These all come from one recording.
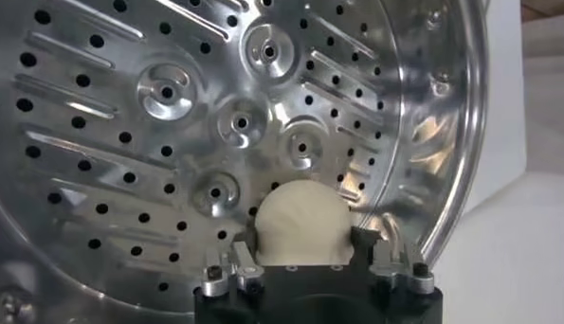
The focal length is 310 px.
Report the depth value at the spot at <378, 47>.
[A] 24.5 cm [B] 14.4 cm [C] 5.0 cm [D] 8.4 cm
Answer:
A
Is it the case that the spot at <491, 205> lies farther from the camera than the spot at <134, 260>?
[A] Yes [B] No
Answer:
A
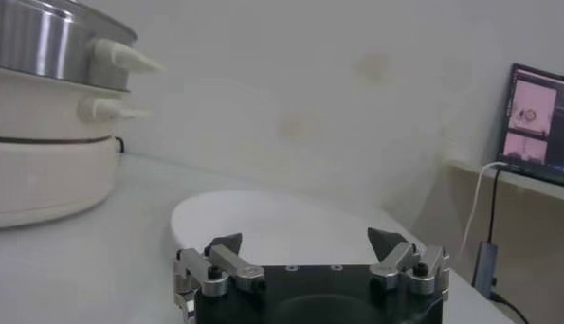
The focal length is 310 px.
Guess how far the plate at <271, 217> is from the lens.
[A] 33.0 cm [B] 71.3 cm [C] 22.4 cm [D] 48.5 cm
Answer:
D
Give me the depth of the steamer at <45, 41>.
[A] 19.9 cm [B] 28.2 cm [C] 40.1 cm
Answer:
B
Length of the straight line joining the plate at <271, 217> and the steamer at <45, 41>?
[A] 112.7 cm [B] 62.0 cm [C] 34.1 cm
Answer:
C
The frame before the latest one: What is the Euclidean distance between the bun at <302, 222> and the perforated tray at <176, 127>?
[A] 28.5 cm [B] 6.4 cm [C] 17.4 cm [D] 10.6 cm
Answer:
D
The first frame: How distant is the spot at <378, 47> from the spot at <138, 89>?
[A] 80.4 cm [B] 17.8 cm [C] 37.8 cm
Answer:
B
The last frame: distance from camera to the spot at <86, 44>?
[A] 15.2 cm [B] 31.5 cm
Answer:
B
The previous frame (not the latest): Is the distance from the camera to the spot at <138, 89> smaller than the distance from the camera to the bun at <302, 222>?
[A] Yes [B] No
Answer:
A
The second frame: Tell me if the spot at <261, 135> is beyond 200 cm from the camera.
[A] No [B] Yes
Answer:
A
